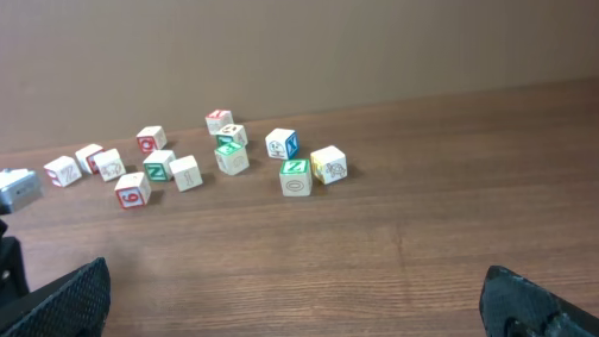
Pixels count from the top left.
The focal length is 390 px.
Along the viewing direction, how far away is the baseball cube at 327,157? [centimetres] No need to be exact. 44
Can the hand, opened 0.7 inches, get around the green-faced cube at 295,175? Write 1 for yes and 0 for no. 0
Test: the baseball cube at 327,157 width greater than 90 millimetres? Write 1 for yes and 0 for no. 0
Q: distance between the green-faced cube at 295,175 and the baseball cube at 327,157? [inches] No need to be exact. 2
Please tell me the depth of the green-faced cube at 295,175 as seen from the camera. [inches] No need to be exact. 17
